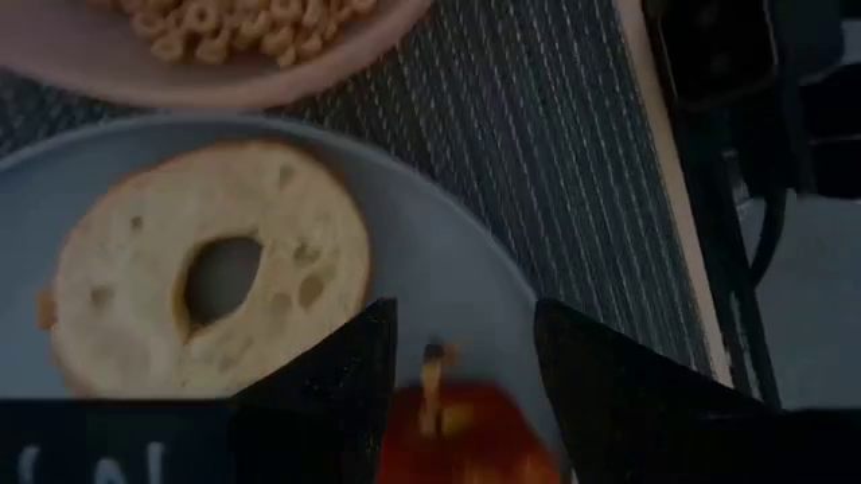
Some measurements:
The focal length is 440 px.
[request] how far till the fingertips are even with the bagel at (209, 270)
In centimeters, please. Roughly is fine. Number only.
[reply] 5
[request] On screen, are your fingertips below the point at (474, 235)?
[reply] yes
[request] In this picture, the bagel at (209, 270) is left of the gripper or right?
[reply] left
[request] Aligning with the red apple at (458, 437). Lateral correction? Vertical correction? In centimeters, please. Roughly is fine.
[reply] 0 left, 6 down
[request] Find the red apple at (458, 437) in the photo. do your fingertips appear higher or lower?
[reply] higher
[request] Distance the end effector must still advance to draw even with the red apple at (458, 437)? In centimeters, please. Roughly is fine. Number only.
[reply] 2
